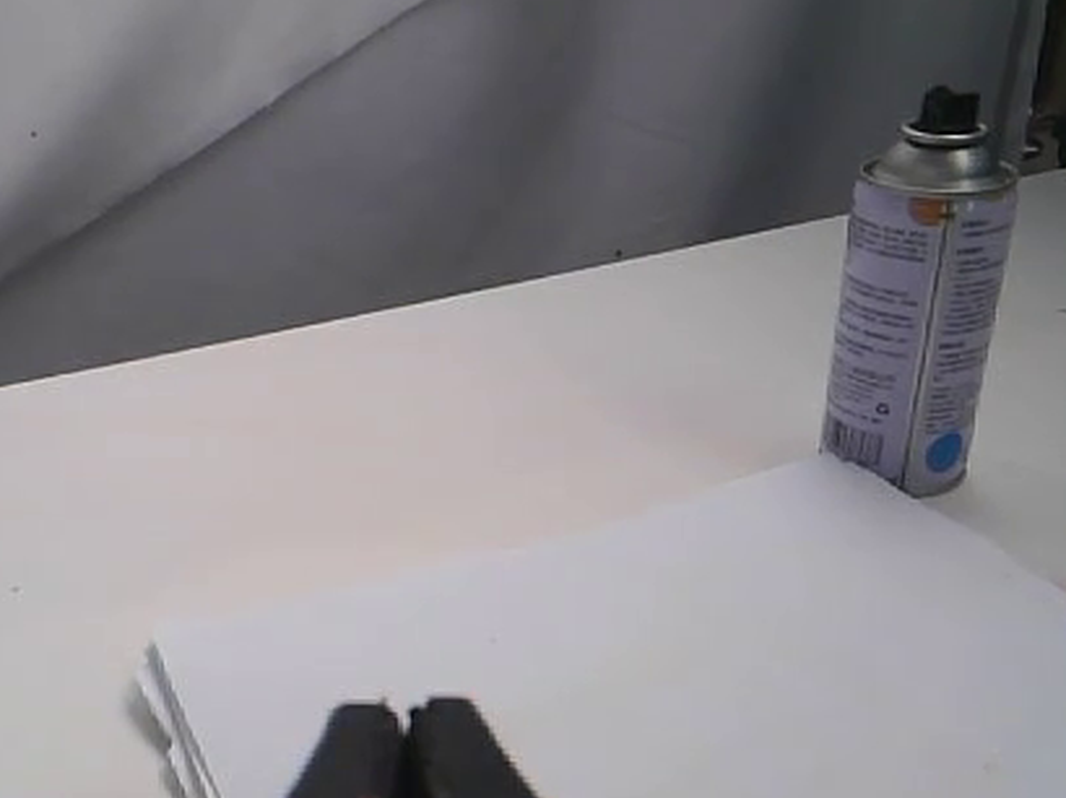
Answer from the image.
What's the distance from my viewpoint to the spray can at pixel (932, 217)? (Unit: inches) ~19.3 in
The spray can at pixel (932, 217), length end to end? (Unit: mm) ~153 mm
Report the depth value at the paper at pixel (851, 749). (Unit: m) ~0.401 m
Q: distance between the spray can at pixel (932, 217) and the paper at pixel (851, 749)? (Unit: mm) ~215 mm
